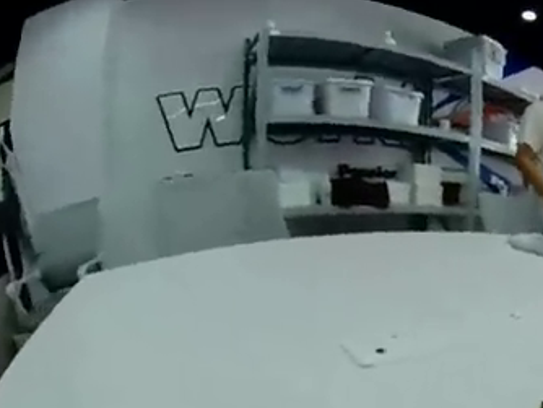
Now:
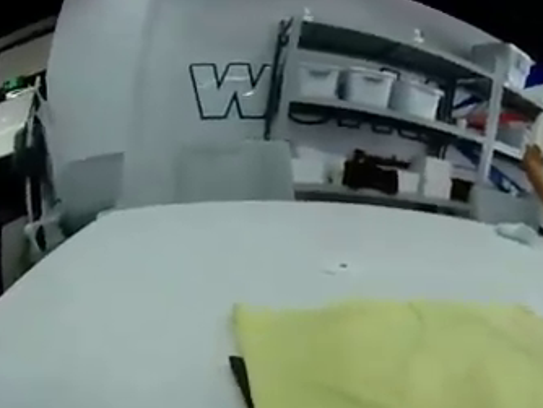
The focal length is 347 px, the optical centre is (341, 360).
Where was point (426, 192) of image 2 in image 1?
[419, 201]
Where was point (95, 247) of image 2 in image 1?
[69, 340]
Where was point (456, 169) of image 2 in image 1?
[444, 173]
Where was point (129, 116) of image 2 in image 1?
[100, 158]
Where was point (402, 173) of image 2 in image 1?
[391, 184]
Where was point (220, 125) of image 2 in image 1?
[196, 156]
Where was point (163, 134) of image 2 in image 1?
[138, 172]
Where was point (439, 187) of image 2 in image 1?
[431, 194]
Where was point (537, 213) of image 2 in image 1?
[540, 212]
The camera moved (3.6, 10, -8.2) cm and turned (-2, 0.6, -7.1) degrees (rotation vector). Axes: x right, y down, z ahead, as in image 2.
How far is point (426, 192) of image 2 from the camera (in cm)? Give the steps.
Match in image 1: (419, 201)
Lens distortion: too large to triangulate
Depth by eye ≈ 217.8 cm
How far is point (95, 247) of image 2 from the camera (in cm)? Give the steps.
Match in image 1: (69, 340)
Lens distortion: too large to triangulate
Depth by eye ≈ 44.8 cm
